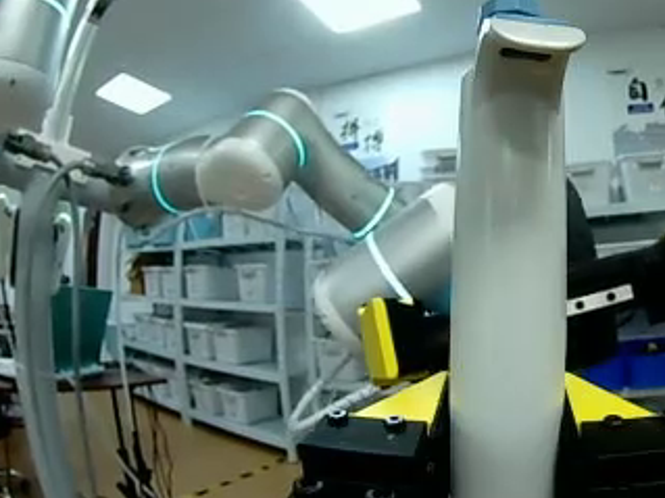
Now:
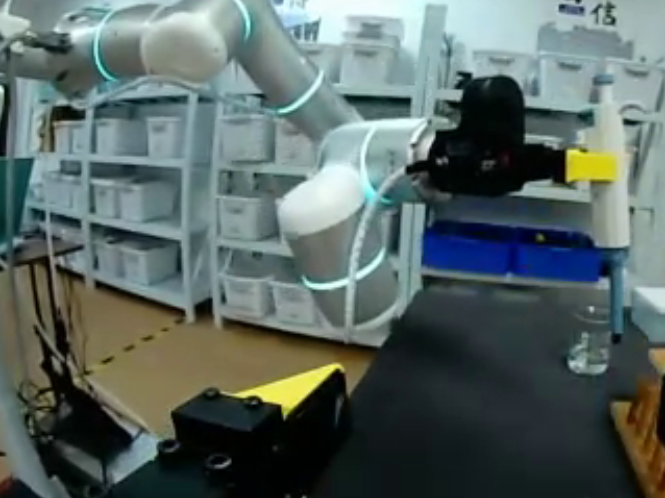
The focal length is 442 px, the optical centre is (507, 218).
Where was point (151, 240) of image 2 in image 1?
[248, 382]
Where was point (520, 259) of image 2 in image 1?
[634, 371]
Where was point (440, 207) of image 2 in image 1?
hidden
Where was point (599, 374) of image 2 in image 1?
out of view
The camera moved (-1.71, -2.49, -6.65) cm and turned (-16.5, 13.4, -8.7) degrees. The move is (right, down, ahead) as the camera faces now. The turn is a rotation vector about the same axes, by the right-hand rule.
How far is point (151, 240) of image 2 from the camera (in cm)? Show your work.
Match in image 1: (248, 382)
Lens distortion: too large to triangulate
Depth ≈ 236.3 cm
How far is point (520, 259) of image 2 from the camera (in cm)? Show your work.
Match in image 1: (634, 371)
Lens distortion: too large to triangulate
Depth ≈ 205.0 cm
